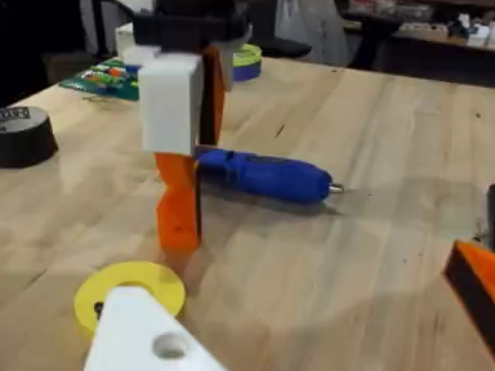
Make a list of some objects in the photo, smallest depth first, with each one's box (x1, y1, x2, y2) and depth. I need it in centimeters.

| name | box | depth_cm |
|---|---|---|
| yellow disc | [75, 262, 186, 334] | 40.0 |
| blue screwdriver | [197, 147, 344, 205] | 51.1 |
| green circuit board | [59, 58, 139, 102] | 85.7 |
| green tape roll | [233, 44, 262, 67] | 89.4 |

